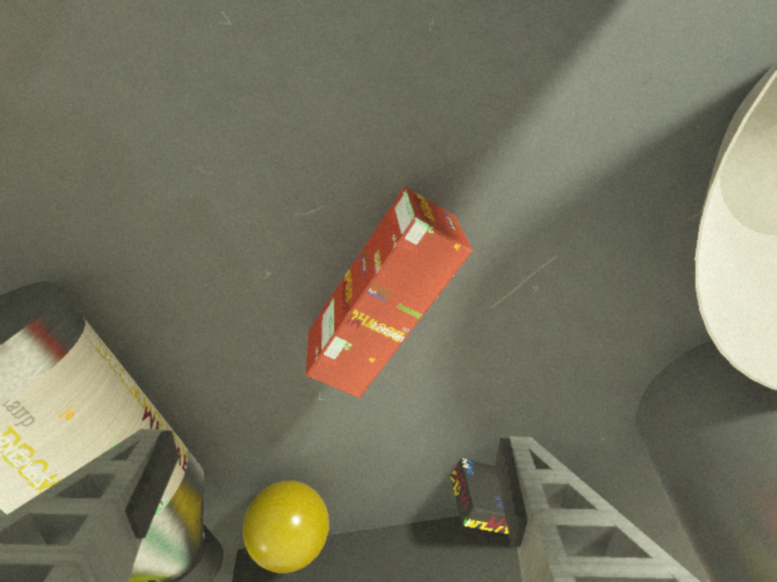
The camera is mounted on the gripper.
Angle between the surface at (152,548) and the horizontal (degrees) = 34
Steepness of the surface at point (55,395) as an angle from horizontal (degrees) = 54
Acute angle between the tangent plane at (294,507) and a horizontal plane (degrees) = 76
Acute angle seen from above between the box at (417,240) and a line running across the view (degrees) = 57
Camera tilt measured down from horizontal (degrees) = 59
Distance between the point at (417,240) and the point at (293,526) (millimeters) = 141
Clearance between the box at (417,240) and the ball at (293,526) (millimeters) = 71
